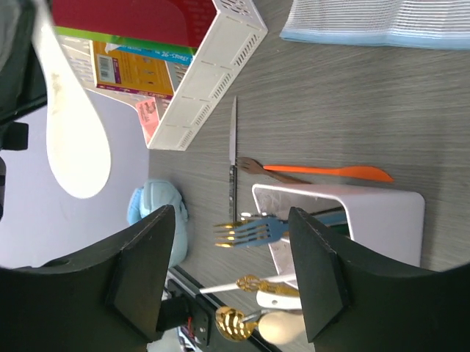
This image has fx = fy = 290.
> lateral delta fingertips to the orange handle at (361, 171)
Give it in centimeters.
13.9 centimeters right, approximately.
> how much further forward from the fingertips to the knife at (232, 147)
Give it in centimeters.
Around 28.2 centimeters to go.
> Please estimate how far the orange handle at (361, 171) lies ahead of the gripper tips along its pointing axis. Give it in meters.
That'd be 0.123 meters.
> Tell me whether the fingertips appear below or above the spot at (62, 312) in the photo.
In the photo, the fingertips are above the spot at (62, 312).
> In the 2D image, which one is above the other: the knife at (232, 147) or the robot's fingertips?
The knife at (232, 147) appears above the robot's fingertips in the 2D image.
